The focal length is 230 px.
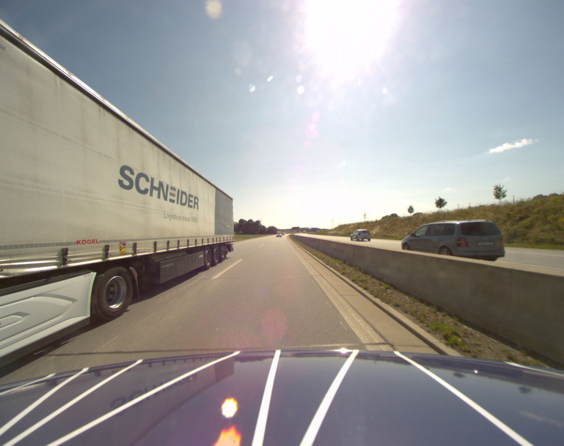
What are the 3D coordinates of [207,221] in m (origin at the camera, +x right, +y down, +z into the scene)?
(-3.27, -0.06, 9.96)

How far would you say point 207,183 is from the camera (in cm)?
1010

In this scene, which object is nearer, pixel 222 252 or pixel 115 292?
pixel 115 292

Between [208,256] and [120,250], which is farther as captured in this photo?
[208,256]

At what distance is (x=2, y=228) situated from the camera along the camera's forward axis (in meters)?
2.53

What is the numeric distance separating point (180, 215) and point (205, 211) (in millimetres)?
2454

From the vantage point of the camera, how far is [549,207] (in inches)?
759

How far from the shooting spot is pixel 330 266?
10.3m

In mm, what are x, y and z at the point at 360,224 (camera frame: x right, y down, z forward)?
(21604, 455, 64541)

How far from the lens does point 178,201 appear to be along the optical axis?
7156mm

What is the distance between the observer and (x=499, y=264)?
656 centimetres

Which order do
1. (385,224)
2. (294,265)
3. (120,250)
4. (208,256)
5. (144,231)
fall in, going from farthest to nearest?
(385,224)
(294,265)
(208,256)
(144,231)
(120,250)

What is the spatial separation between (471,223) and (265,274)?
26.6 metres

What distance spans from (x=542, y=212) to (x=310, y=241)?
19.1 meters

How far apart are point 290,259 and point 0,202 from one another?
12020mm

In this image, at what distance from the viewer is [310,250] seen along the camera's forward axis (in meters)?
18.8

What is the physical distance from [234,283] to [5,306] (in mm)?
5351

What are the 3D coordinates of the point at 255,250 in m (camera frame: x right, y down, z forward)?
(-2.66, 2.63, 21.82)

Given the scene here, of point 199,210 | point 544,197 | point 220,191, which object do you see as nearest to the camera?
point 199,210

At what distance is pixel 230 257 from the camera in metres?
15.7

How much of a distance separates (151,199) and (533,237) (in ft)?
31.6

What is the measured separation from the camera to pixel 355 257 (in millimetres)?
9194

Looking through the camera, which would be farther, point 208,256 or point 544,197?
point 544,197
